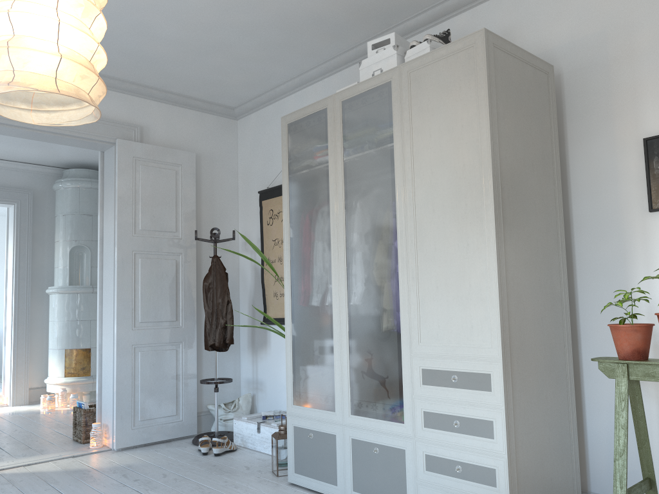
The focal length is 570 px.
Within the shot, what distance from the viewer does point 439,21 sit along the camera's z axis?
3528 millimetres

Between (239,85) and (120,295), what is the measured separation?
190cm

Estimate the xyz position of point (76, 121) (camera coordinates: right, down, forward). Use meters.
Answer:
(-0.79, -0.42, 1.79)

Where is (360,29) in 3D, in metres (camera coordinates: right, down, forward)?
(0.20, -1.49, 3.73)

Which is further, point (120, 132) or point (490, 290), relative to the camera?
point (120, 132)

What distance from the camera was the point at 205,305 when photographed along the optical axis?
14.5 ft

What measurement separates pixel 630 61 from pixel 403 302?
1.56 meters

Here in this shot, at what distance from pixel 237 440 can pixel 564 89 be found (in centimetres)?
323

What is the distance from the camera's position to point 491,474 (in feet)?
7.62

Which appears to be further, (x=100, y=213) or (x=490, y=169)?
(x=100, y=213)

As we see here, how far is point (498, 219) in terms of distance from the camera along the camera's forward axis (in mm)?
2377

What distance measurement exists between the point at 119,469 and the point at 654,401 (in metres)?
3.13

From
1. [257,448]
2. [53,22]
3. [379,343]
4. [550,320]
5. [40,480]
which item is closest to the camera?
[53,22]

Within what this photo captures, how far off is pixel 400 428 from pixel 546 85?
1.80 m

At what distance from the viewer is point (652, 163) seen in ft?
8.52

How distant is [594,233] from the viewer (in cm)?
279

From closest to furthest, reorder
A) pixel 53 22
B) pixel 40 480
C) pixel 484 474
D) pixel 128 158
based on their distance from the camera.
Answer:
1. pixel 53 22
2. pixel 484 474
3. pixel 40 480
4. pixel 128 158

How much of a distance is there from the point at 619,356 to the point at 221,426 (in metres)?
3.32

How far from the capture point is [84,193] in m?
6.69

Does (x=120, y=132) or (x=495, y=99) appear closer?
(x=495, y=99)

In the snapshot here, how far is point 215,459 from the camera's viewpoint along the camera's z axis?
389 centimetres

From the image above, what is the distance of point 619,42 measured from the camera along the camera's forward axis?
2737 mm

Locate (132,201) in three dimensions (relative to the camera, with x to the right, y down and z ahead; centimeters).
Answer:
(-153, -43, 441)
